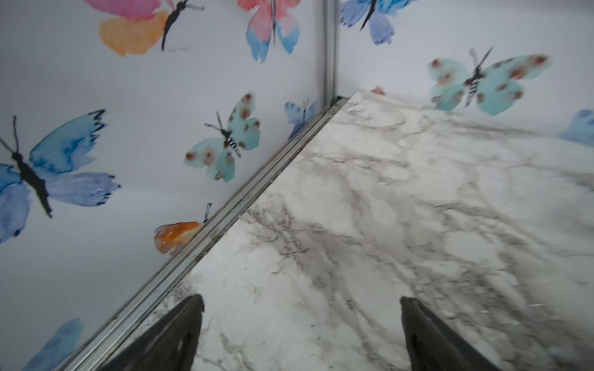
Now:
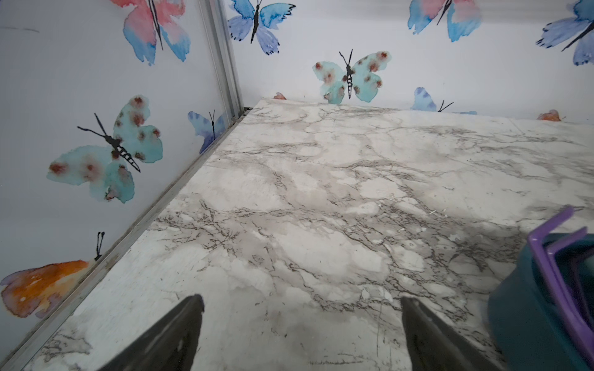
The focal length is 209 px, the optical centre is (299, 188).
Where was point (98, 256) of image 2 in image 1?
[206, 220]
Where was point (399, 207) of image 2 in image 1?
[489, 282]
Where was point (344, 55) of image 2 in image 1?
[477, 54]
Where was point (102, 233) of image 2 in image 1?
[210, 204]
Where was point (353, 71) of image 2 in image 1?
[483, 75]
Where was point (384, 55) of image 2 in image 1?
[541, 60]
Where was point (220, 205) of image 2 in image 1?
[298, 213]
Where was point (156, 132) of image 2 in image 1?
[257, 123]
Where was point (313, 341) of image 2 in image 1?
out of view
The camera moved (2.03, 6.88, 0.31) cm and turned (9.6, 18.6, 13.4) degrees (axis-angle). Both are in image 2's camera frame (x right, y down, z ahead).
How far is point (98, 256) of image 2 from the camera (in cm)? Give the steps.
In image 1: (206, 220)
Lens distortion: small
Corrected for the turn = (206, 220) rotated by (-9.6, -18.6, -13.4) degrees = (117, 307)
Disparity in y = 307 - 256 = 51 px
Pixels from centre = 307 - 188 = 119 px
Depth = (focal length × move down - pixels from centre × move ahead) / disparity = (209 × 6.88 - 119 × 0.31) / 51 = (1437.92 - 36.89) / 51 = 1401.03 / 51 = 27.5 cm
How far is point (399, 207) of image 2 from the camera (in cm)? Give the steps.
In image 1: (489, 282)
Lens distortion: small, but non-square pixels can throw off triangulation
Depth by eye ≈ 25.2 cm
